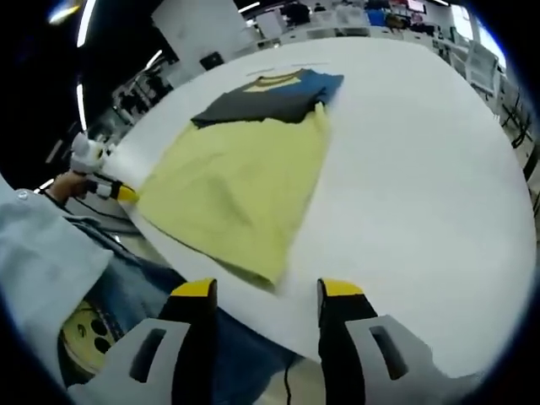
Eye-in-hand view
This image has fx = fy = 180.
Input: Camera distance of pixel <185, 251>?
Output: About 0.184 meters from the camera.
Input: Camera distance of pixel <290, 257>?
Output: About 0.136 meters from the camera.
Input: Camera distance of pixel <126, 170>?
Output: About 0.507 meters from the camera.
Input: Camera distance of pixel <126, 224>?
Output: About 0.281 meters from the camera.
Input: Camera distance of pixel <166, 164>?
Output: About 0.330 meters from the camera.
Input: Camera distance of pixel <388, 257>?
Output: About 0.105 meters from the camera.
